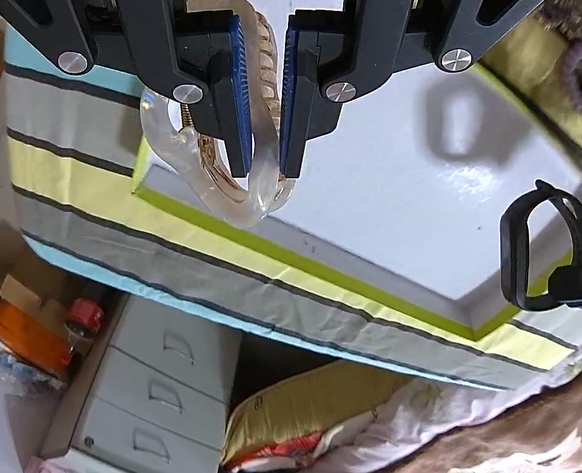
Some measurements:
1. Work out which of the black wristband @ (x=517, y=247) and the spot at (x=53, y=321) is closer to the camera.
black wristband @ (x=517, y=247)
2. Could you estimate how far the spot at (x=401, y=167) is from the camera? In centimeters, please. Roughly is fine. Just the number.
21
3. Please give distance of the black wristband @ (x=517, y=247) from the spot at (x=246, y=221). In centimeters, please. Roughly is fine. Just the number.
12
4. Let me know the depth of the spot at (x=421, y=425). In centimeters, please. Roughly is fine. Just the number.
58
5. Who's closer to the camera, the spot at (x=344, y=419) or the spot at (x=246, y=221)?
spot at (x=246, y=221)
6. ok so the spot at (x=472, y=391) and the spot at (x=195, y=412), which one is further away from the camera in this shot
spot at (x=195, y=412)
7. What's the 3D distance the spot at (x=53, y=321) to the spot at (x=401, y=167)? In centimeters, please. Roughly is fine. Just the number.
104
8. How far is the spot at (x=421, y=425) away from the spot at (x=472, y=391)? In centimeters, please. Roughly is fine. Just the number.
12
